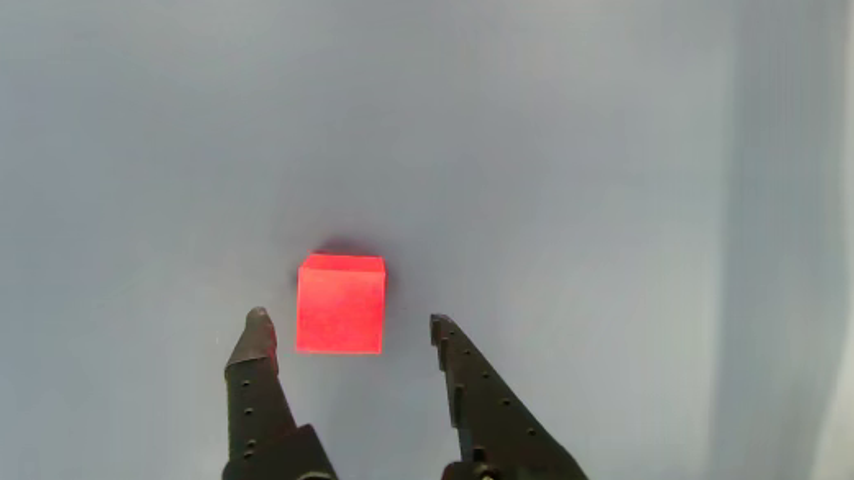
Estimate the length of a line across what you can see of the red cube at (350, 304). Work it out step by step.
Physical size ≈ 3.1 cm
Edge pixels: (298, 302), (384, 306)
Apparent size = √((384 - 298)² + (306 - 302)²) = 86 px
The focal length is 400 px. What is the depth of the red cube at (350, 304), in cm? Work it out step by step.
Depth = focal length · physical size / apparent size = 400 · 3.1 / 86 = 14.4 cm
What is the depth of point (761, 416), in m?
0.19
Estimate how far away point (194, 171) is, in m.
0.17
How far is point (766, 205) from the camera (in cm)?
18.5
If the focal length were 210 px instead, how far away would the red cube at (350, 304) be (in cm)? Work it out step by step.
Depth = focal length · physical size / apparent size = 210 · 3.1 / 86 = 7.6 cm
